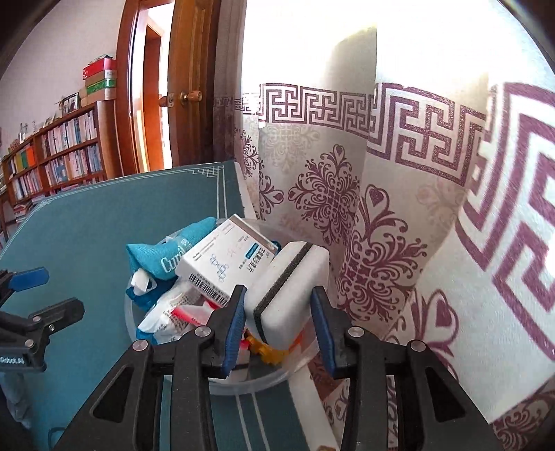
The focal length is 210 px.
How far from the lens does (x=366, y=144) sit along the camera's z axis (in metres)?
0.201

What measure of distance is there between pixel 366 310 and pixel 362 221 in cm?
9.4

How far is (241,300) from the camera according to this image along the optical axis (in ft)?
0.358

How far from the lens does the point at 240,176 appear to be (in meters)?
0.510

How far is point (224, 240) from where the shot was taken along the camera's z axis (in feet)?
0.637

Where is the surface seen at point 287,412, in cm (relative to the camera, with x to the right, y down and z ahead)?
(0.8, 15.3, 13.7)

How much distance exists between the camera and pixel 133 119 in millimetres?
1128

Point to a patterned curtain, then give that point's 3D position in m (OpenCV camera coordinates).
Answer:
[399, 208], at (0.082, -0.018, 0.127)

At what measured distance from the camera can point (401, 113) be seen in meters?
0.096

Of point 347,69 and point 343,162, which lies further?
point 343,162

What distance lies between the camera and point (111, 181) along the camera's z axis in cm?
48.7

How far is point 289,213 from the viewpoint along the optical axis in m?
0.308

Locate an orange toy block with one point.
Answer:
(271, 350)

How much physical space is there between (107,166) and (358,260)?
1.620m

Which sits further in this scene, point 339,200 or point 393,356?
point 339,200

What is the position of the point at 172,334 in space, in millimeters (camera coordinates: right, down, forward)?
(-92, 87, 154)

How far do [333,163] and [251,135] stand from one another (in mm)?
236

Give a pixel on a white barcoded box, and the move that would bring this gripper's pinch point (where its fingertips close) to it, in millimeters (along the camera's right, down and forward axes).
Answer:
[225,264], offset (-45, -12, 45)

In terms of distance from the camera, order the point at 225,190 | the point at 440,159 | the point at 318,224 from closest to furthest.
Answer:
the point at 440,159 < the point at 318,224 < the point at 225,190

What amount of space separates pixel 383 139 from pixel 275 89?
15.7cm

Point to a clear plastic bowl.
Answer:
(130, 323)

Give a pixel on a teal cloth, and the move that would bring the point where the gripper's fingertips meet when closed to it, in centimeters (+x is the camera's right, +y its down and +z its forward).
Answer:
(167, 257), offset (-10.5, -1.6, 5.1)
